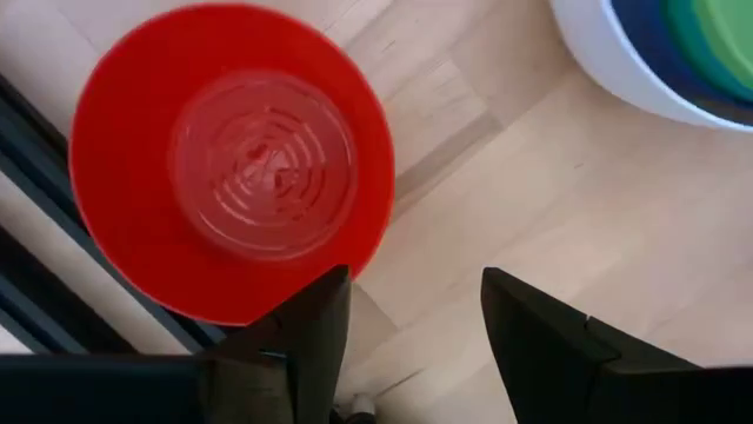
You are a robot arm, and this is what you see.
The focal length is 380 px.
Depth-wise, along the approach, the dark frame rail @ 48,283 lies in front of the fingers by 6 cm.
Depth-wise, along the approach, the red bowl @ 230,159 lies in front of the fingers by 8 cm.
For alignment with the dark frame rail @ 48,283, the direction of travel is left.
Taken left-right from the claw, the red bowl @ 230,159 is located 8 cm to the left.
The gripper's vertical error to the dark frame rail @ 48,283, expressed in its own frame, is 4 cm down.
